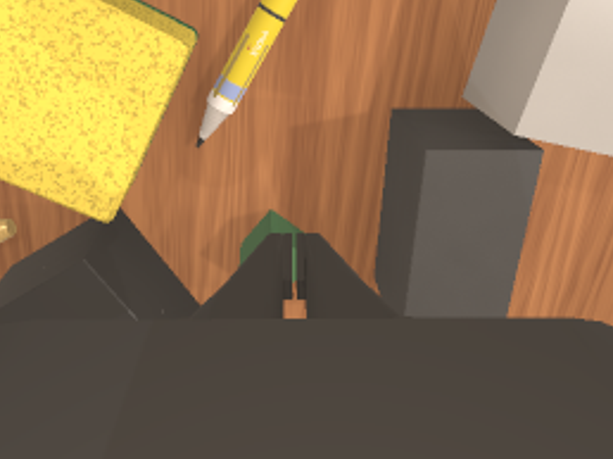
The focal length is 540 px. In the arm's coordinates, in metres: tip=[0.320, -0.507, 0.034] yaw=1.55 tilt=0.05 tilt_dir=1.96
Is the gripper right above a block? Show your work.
Block: at (452, 212)
Spot straight below the gripper: (282, 139)
Error right in the picture: about 0.056 m
Error up in the picture: about -0.011 m
Picture right, in the arm's axes = (cos(yaw), sin(yaw)) = (cos(1.55), sin(1.55)) = (0.021, 1.000)
Picture up, in the arm's axes = (-sin(yaw), cos(yaw)) = (-1.000, 0.021)
Move = error right * picture right + error up * picture up = 0.056 * (0.021, 1.000) + (-0.011) * (-1.000, 0.021) = (0.012, 0.056) m
Goal = tip + move = (0.320, -0.507) + (0.012, 0.056) = (0.332, -0.451) m
Distance to move = sqrt(0.012^2 + 0.056^2) = 0.057 m
Lined up (within 0.02 m)? 0.057 >= 0.02, so no
